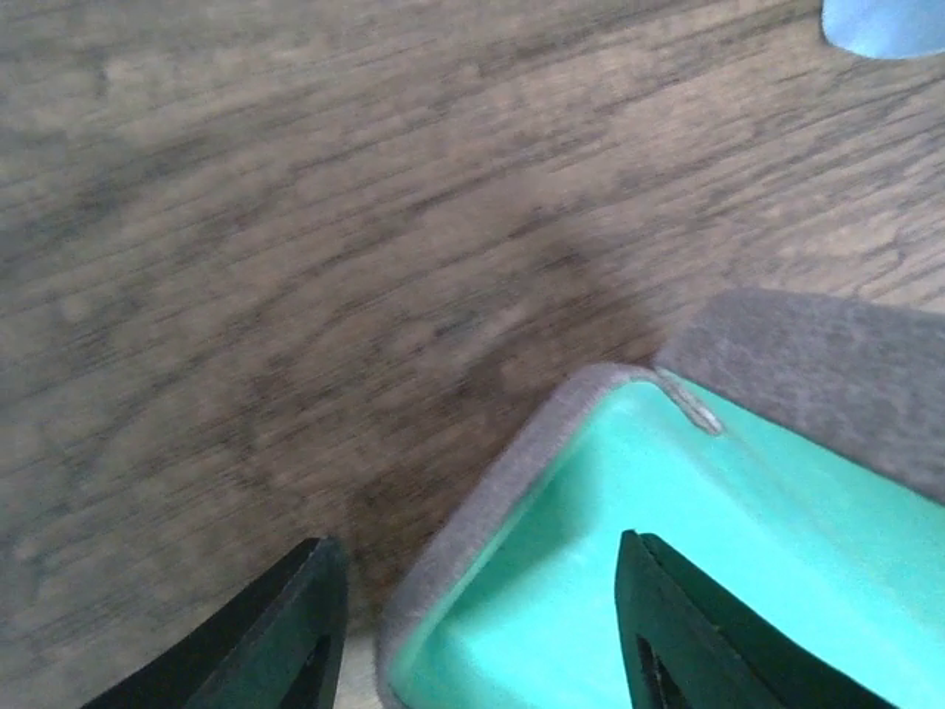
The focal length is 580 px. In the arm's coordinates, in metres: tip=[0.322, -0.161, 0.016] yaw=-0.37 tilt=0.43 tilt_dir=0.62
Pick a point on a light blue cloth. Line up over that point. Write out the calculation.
Light blue cloth: at (867, 28)
Where the gripper would land: (482, 570)
Error right in the picture ≈ 0.076 m
Error up in the picture ≈ 0.095 m
Picture right, in the arm's axes = (cos(yaw), sin(yaw)) = (cos(-0.37), sin(-0.37)) = (0.932, -0.362)
Picture up, in the arm's axes = (-sin(yaw), cos(yaw)) = (0.362, 0.932)
Move = error right * picture right + error up * picture up = 0.076 * (0.932, -0.362) + 0.095 * (0.362, 0.932) = (0.105, 0.061) m
Target = tip + move = (0.322, -0.161) + (0.105, 0.061) = (0.427, -0.100) m
Length of the move = sqrt(0.105^2 + 0.061^2) = 0.121 m
Lined up before moving (within 0.02 m)? 0.121 >= 0.02, so no
